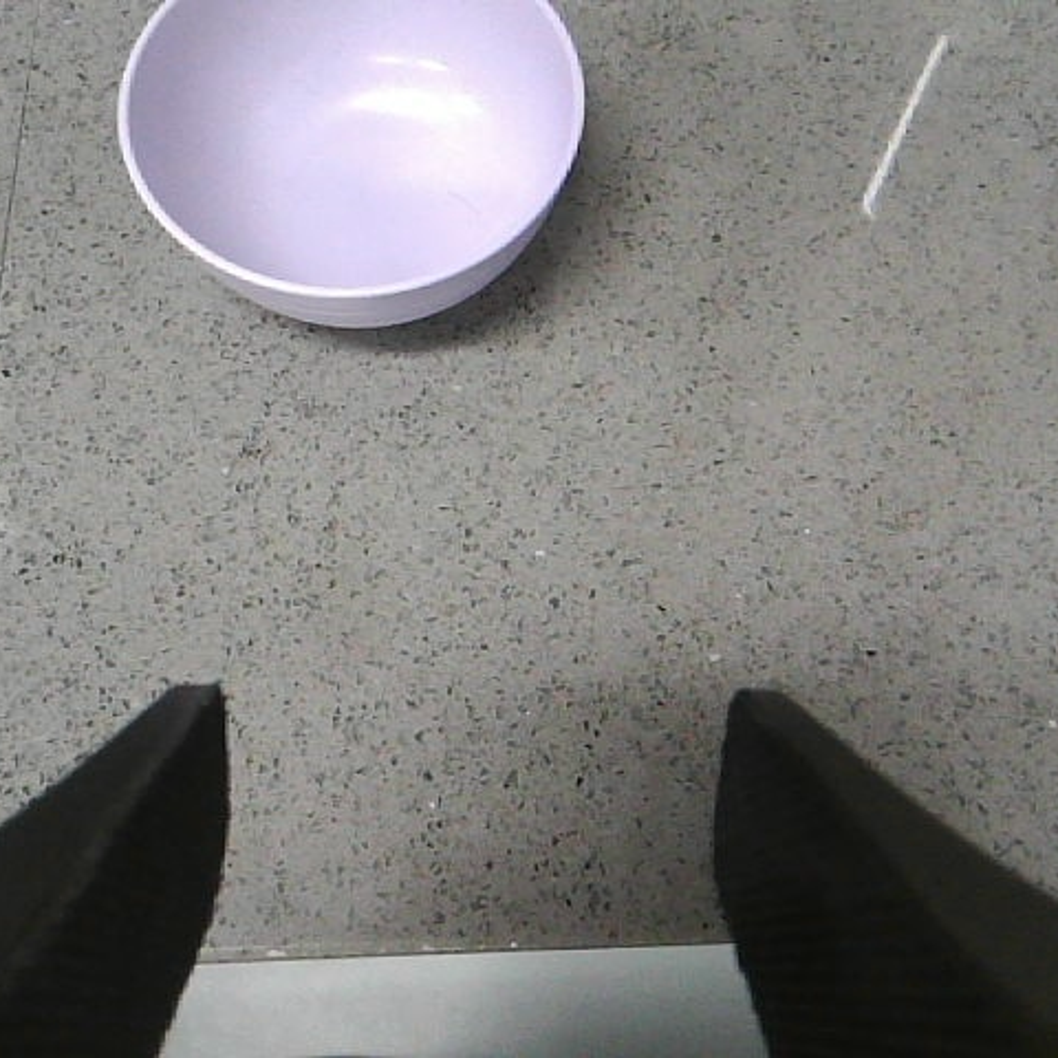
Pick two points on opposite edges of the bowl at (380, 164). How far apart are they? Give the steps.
Physical span ≈ 12.3 cm
Edge pixels: (126, 164), (571, 164)
Apparent span = 571 - 126 = 445 px
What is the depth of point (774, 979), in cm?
10.3
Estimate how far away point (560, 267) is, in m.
0.358
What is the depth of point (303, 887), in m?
0.291
